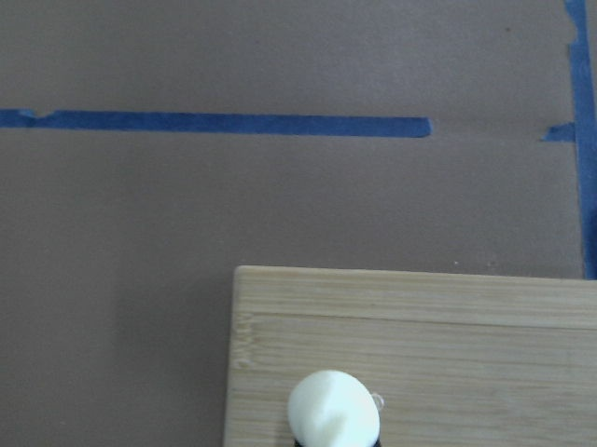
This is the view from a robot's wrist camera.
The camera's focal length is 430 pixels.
Query: does the camera sit more than 6.9 cm from the point at (235, 408)
Write 1 for yes and 0 for no.
Result: 1
Query: How do the point at (253, 390) and the point at (491, 203) compare, which is closer to the camera?
Result: point at (253, 390)
Query: Is the point at (270, 377) at a shallower depth than the point at (16, 190)? Write 1 for yes and 0 for no.
Result: 1
Query: Length of the straight line joining the point at (235, 408) and the point at (402, 150)? I need it in cm.
Result: 13.6
